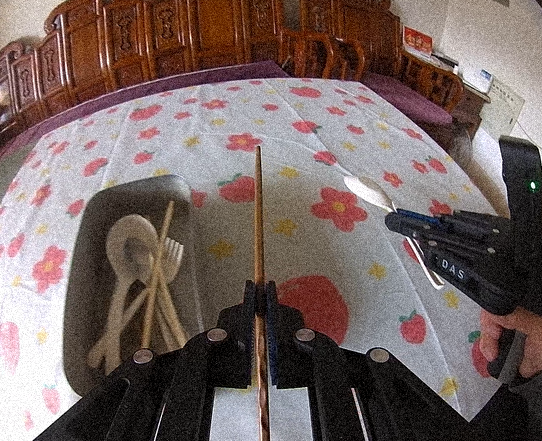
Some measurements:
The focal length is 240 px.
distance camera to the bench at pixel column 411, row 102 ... 84cm
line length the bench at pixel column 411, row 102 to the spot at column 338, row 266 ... 101cm
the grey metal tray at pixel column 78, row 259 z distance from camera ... 17cm
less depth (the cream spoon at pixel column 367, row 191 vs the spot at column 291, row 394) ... the spot at column 291, row 394
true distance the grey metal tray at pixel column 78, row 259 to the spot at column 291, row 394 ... 22cm
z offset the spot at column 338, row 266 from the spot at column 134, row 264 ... 4cm
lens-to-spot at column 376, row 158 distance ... 36cm
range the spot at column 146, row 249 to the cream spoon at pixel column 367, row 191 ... 22cm
